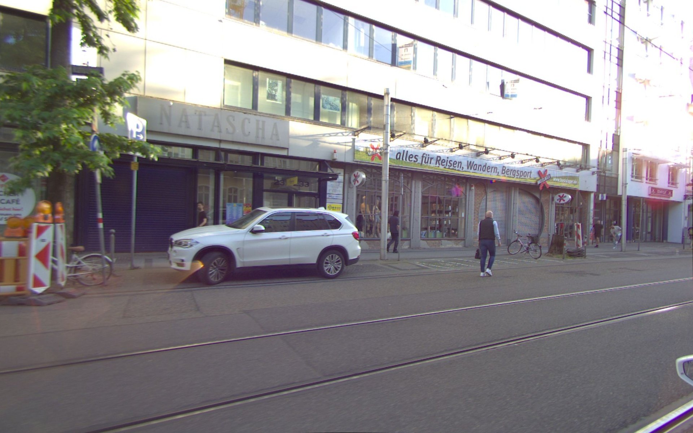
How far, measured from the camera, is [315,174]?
14208mm

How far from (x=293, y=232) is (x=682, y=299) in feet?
26.8

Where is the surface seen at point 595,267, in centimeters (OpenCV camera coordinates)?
(801, 152, 1155)

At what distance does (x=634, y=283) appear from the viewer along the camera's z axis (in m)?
8.60

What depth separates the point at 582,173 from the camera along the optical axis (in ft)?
78.3

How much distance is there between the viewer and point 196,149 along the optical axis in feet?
45.2

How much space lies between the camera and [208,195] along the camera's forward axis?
508 inches

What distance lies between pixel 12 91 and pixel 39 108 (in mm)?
1757

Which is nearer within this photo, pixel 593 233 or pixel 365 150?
pixel 365 150

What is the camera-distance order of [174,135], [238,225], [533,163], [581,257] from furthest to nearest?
[533,163], [581,257], [174,135], [238,225]

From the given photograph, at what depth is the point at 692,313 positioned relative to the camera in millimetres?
5865

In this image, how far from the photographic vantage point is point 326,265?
9.21 metres

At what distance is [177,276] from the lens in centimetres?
824

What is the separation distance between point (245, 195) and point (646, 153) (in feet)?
105

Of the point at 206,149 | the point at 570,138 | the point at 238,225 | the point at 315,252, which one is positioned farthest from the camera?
the point at 570,138

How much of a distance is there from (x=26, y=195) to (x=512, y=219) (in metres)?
22.1

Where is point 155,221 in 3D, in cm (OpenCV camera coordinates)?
(-659, 6, 1207)

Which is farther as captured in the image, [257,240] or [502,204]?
[502,204]

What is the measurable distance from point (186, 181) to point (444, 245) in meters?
12.0

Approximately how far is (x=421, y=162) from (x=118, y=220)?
12.5 m

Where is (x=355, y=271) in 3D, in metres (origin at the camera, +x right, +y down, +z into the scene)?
(0.18, 1.38, 9.81)

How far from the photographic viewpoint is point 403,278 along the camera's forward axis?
8712mm
